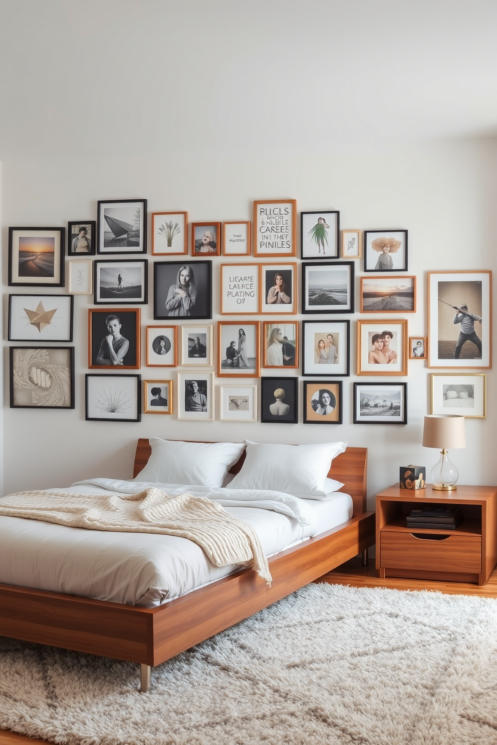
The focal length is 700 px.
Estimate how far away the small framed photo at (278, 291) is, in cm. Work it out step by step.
Edge pixels: (278, 264), (278, 313)
Real span: about 33.9 cm
Span in the image = 313 - 264 = 49 px
Distance = focal length * real span / span in the image = 700 * 33.9 / 49 = 484.3 cm
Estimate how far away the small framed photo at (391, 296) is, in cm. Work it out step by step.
Edge pixels: (360, 294), (416, 294)
Real span: about 36.9 cm
Span in the image = 416 - 360 = 56 px
Distance = focal length * real span / span in the image = 700 * 36.9 / 56 = 461.2 cm
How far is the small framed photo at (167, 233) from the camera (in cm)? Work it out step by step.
Edge pixels: (169, 211), (169, 254)
Real span: about 30.1 cm
Span in the image = 254 - 211 = 43 px
Distance = focal length * real span / span in the image = 700 * 30.1 / 43 = 490.0 cm
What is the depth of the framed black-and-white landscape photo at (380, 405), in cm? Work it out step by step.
Edge pixels: (353, 403), (406, 403)
Real span: about 34.8 cm
Span in the image = 406 - 353 = 53 px
Distance = focal length * real span / span in the image = 700 * 34.8 / 53 = 459.6 cm
